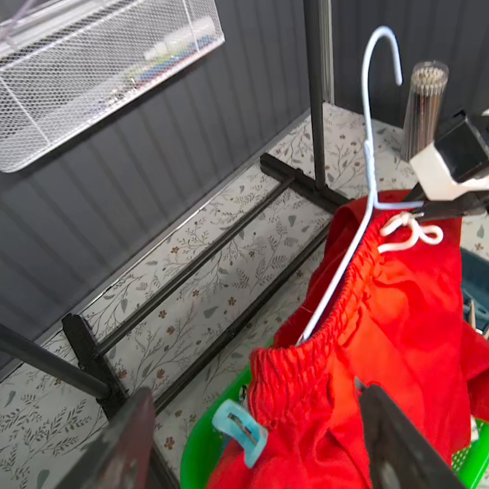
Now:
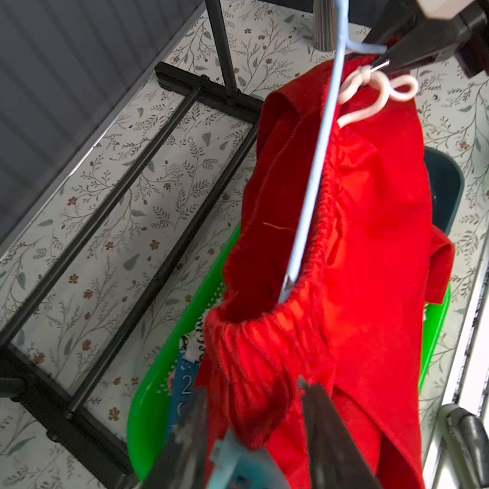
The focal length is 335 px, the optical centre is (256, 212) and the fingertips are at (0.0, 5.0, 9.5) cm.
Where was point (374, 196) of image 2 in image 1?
[408, 312]
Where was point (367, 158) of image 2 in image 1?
[402, 281]
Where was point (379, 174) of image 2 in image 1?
[414, 295]
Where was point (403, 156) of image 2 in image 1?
[441, 283]
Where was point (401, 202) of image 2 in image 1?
[437, 321]
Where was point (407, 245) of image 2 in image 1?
[442, 358]
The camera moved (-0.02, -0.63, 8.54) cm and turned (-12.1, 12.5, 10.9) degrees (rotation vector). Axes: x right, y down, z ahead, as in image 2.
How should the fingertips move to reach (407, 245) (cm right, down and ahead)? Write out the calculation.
Match in image 1: (442, 358)
Lens distortion: small
Without the rotation = (442, 358) rotated by (12.1, -12.5, -10.9) degrees = (363, 246)
Disparity in x = 363 - 407 = -44 px
Pixels from centre = 363 - 256 = 107 px
Depth = (focal length * move right - pixels from centre * move ahead) / disparity = (335 * (-0.02) - 107 * 8.54) / (-44) = (-6.7 - 913.78) / (-44) = -920.48 / (-44) = 20.9 cm
Right of the camera ~ 9.5 cm
Down from the camera ~ 1.9 cm
Offset = (right, down, depth) - fingertips = (9.5, 1.9, 20.9) - (0.0, 5.0, 9.5) = (9.5, -3.1, 11.4) cm
Would closing now pinch that exact spot? no
